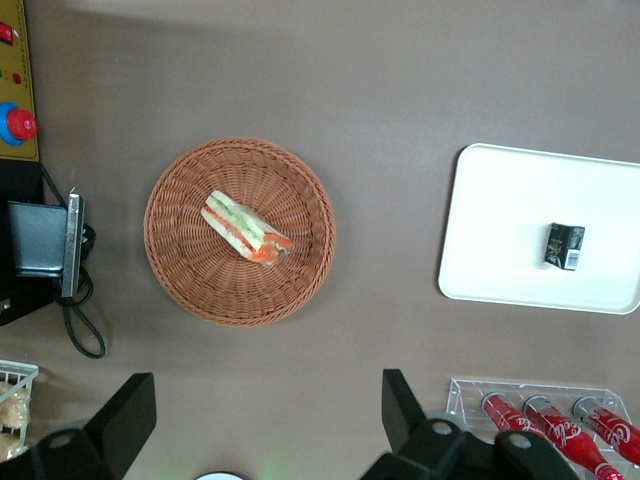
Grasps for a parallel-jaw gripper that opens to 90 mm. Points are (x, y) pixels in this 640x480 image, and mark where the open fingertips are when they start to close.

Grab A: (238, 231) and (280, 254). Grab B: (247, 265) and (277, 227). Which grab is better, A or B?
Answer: B

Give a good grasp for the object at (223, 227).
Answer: [[250, 264], [268, 221]]

